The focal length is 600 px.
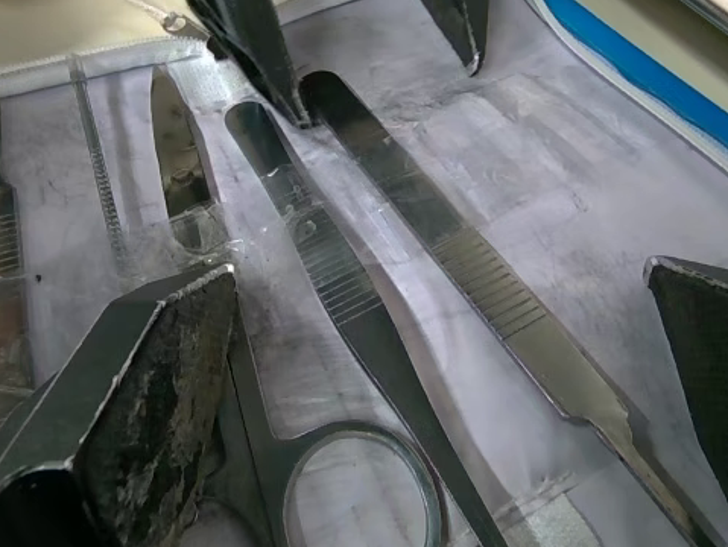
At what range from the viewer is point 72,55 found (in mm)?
148

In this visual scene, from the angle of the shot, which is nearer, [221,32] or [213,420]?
[213,420]

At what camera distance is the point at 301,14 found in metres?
0.153

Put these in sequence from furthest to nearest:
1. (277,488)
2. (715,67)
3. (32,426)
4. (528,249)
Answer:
(715,67) > (528,249) > (277,488) > (32,426)

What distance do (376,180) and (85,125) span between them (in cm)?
7.0

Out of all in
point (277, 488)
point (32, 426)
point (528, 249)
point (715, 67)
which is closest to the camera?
point (32, 426)

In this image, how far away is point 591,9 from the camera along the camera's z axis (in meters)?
0.147

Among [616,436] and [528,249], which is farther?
[528,249]

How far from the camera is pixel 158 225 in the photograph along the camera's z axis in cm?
11.7

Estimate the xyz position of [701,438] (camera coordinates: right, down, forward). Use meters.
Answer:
(0.048, 0.023, 0.083)

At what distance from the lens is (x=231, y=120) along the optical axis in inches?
5.23

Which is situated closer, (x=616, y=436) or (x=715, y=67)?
(x=616, y=436)

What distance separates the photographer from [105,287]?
4.31 inches

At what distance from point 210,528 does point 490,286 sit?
0.057 meters

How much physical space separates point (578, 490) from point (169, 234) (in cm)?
8.4

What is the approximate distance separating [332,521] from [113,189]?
0.080 m

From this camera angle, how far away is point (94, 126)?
0.136 m

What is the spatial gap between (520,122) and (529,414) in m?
0.065

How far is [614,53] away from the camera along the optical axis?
136 millimetres

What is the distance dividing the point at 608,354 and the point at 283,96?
82 mm

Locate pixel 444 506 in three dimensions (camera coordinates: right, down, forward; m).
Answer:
(0.011, 0.032, 0.084)

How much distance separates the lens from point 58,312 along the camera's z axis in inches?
4.19

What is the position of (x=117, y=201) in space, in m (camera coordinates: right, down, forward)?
(-0.049, -0.015, 0.121)
